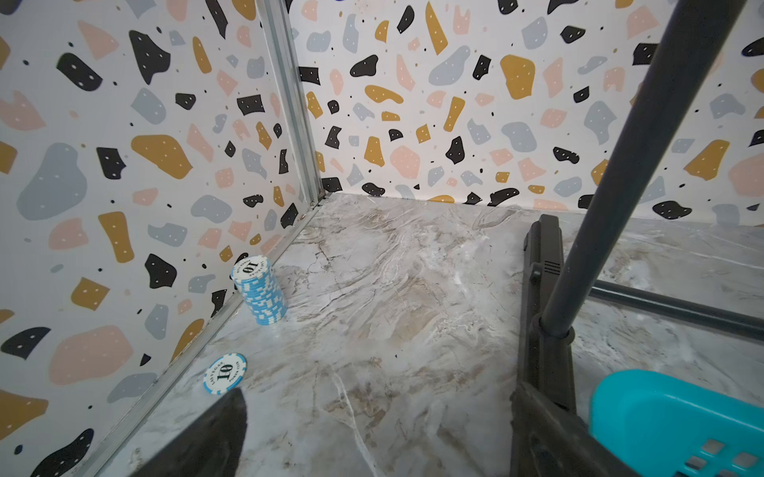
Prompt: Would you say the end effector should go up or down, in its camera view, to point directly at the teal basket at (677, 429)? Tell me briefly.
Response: Go down to aim at the teal basket.

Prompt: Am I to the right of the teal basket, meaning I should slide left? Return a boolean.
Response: false

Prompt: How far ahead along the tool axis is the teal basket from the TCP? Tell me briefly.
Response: Approx. 0.012 meters.

